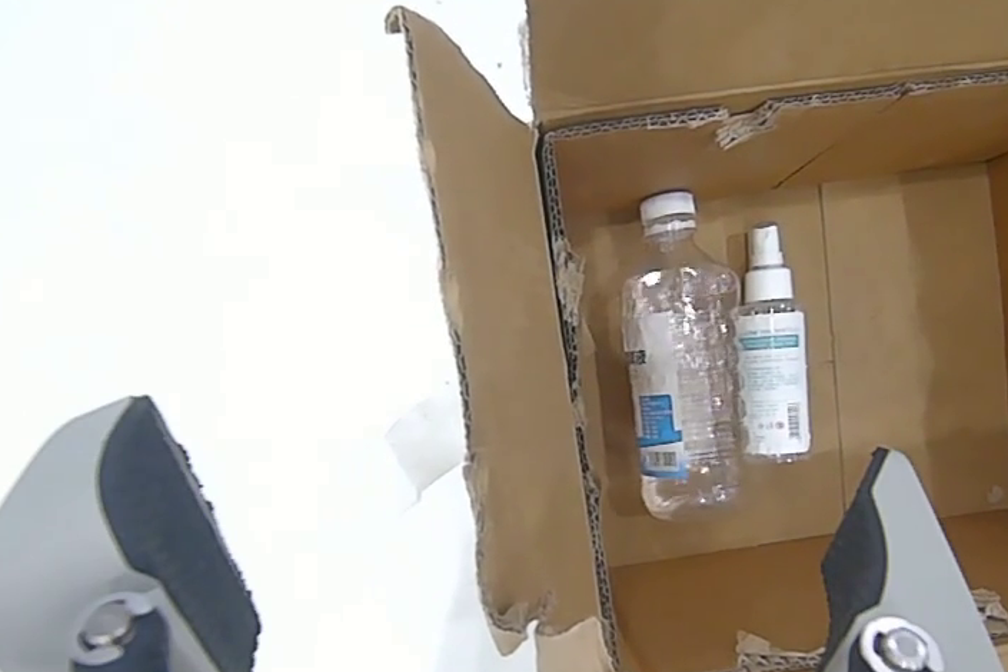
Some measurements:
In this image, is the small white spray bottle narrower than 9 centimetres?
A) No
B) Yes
B)
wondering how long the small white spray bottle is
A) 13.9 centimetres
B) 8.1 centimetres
A)
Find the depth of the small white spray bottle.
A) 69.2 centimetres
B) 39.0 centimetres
B)
